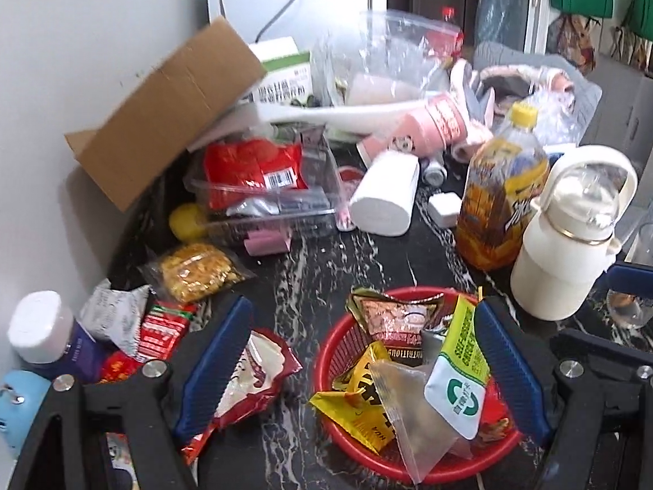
Query: For the toilet roll and the cardboard box located at [213, 70], whose distance to the camera is larger?
Result: toilet roll
Query: Does the toilet roll measure less than 18 cm from side to side?
Result: yes
Query: Between the toilet roll located at [381, 204] and the cardboard box located at [213, 70], what's the distance, in centimetres?
Result: 25.7
